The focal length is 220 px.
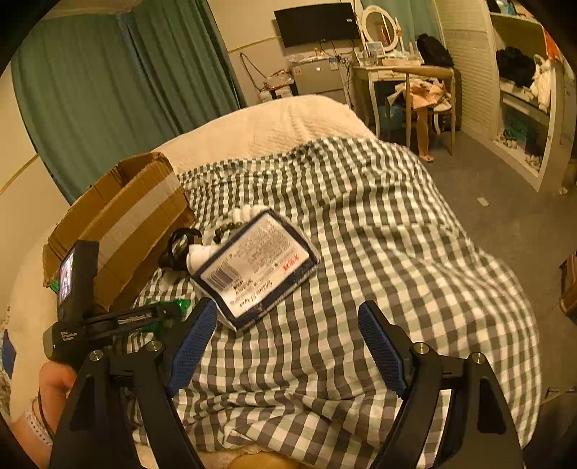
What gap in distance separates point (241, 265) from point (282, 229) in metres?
0.059

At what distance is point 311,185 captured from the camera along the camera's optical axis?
1.137 ft

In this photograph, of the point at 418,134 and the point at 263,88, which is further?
the point at 263,88

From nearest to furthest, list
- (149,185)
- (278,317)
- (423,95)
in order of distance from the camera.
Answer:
(278,317) → (149,185) → (423,95)

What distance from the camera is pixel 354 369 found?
5.76 inches

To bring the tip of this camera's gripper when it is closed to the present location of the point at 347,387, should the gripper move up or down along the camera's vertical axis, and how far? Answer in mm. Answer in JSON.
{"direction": "down", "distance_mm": 78}

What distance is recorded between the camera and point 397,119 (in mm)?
1657

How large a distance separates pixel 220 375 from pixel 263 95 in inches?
77.11

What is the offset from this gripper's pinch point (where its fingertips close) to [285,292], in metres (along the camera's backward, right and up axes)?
(-0.095, -0.004, -0.015)

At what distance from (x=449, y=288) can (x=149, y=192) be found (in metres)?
0.396

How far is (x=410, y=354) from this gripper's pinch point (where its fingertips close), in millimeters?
77

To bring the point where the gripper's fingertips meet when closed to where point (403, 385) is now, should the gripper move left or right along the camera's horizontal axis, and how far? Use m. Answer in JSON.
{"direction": "right", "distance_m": 0.039}

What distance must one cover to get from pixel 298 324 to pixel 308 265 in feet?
0.201

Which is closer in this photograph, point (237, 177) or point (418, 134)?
point (237, 177)

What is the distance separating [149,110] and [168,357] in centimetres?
261.3

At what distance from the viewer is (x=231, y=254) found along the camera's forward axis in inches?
9.26

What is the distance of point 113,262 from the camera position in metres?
0.246

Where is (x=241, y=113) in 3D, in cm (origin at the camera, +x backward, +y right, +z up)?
(-61.5, -15.2, 41.1)

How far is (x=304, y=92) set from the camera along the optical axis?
1588 mm

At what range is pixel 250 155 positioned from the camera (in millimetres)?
467

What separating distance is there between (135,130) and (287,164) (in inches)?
79.06

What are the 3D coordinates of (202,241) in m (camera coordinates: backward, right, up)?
(-0.332, -0.135, 0.001)

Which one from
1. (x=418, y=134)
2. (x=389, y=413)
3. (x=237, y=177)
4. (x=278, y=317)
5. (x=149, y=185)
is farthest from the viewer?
(x=418, y=134)

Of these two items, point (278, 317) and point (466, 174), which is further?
point (466, 174)

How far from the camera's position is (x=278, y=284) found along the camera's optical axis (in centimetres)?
22.7

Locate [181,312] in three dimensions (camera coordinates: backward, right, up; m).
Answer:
(-0.248, -0.135, -0.090)

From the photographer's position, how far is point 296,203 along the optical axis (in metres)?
0.348
